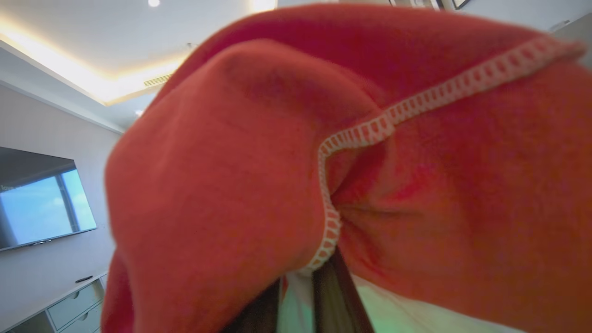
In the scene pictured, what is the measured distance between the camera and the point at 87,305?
138.1 centimetres

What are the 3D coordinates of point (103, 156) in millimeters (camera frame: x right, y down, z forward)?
(-2186, -110, 2537)

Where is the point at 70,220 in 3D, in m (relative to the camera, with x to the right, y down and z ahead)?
(-1.791, 0.435, 1.743)

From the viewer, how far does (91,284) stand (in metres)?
1.466

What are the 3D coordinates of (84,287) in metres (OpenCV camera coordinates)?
(-1.363, 0.782, 1.402)

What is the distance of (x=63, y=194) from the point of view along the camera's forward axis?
1.751 metres

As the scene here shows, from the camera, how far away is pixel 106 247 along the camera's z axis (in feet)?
6.884

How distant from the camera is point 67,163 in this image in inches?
74.39

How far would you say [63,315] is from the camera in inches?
47.30

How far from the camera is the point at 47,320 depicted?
1.105 metres

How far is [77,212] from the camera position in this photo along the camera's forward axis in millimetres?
1833

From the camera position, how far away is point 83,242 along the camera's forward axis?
6.104ft
